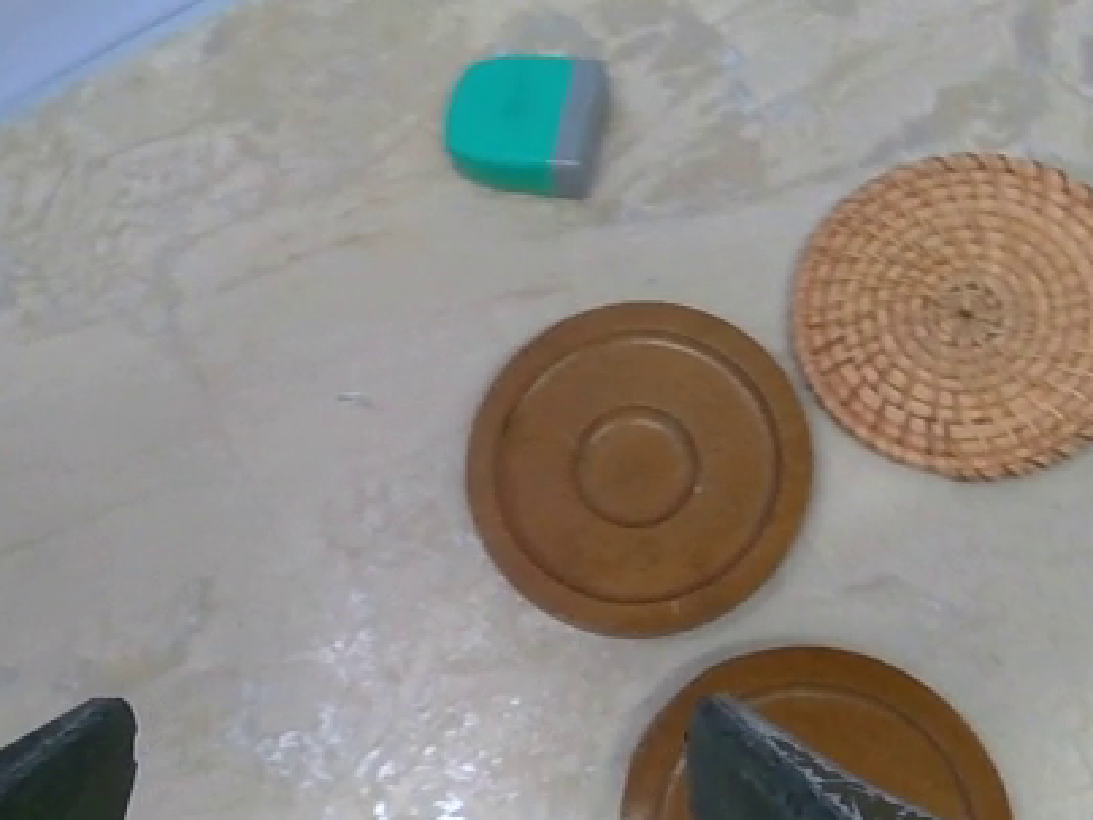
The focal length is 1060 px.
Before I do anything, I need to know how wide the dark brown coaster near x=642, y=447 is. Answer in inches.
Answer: 4.2 inches
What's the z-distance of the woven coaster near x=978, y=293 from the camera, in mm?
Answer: 327 millimeters
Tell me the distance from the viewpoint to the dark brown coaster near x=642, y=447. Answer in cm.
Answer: 34.0 centimeters
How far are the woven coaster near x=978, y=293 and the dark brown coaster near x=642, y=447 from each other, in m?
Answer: 0.114 meters
